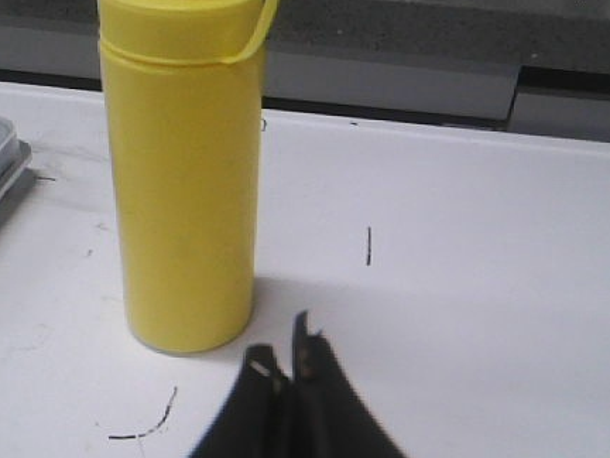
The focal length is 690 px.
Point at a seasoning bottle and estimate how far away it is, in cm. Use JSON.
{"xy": [184, 150], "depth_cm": 26.1}
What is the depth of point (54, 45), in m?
0.540
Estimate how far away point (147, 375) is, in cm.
31.1
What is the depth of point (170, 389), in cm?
30.5
